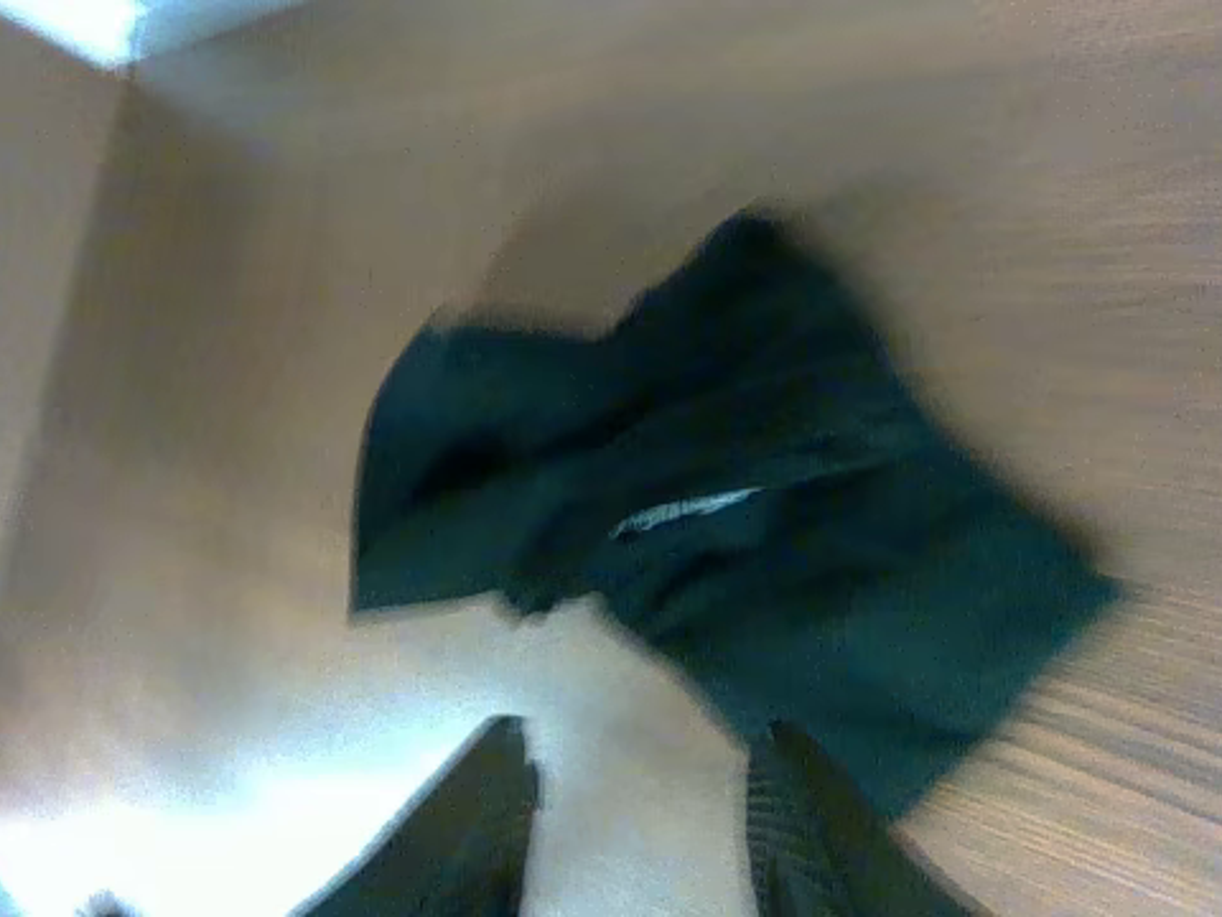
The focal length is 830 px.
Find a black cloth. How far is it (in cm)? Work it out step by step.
Pixel: (691, 467)
Opposite edges: (680, 665), (830, 270)
Size in the image = sqrt((830 - 680)**2 + (665 - 270)**2) = 423 px
Real size ~ 18.7 cm
Distance = focal length * real size / size in the image = 830 * 18.7 / 423 = 36.7 cm
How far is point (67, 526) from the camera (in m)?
0.765
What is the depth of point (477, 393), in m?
0.358
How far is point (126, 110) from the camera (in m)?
0.874
